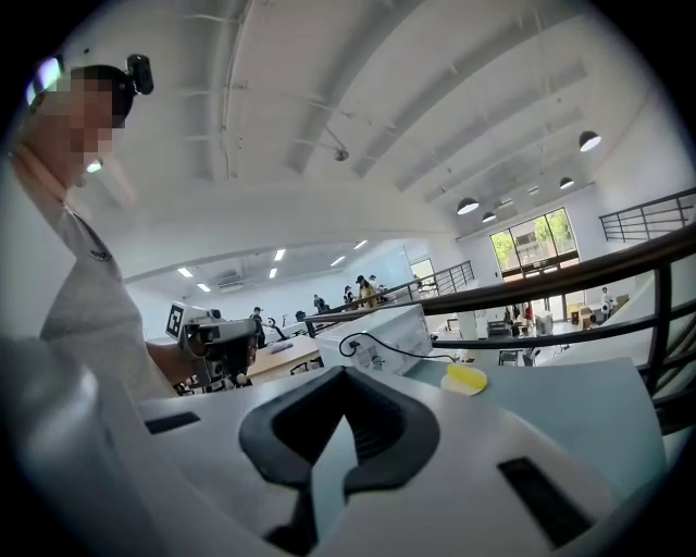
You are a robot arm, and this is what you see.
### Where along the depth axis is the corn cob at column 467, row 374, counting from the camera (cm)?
approx. 41.8 cm

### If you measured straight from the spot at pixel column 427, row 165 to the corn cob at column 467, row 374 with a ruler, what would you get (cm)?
approx. 451.8 cm

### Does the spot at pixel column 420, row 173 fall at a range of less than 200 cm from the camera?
no

